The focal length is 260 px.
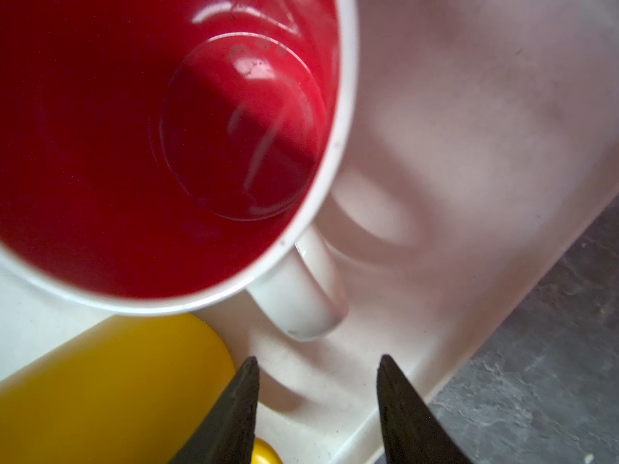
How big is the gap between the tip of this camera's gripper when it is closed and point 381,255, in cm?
6.0

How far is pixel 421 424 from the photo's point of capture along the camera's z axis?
0.065m

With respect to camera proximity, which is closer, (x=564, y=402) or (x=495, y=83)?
(x=495, y=83)

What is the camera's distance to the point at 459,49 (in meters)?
0.111

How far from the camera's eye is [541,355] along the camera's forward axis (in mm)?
134

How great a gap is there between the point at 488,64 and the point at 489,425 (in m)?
0.171

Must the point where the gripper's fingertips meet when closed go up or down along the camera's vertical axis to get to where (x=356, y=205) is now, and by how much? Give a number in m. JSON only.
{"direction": "up", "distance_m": 0.061}

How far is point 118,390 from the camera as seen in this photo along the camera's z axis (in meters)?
0.081

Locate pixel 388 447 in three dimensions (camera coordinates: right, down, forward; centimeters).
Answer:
(2.5, 6.4, 8.4)

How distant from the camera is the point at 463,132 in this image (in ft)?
0.383

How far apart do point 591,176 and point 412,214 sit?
81 millimetres

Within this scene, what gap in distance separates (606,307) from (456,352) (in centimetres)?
7.8

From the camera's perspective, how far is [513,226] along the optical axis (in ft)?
0.401

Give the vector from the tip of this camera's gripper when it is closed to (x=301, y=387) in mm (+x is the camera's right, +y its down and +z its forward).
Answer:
(-6, 30, 47)

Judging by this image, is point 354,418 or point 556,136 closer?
point 556,136

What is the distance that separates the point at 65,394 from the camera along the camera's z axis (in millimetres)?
74

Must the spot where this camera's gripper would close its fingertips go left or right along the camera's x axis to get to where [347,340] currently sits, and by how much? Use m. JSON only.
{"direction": "right", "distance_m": 0.018}

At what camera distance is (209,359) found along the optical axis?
116mm

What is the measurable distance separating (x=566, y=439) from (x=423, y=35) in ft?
0.686

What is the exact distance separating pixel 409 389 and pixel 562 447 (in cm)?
14.4

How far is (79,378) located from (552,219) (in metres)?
0.192

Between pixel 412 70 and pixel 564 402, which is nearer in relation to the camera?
pixel 412 70

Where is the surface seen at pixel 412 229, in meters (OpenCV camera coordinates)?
(0.050, -0.001, 0.126)

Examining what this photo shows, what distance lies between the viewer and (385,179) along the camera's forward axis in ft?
0.402

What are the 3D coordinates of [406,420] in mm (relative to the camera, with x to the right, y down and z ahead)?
(25, 45, 67)
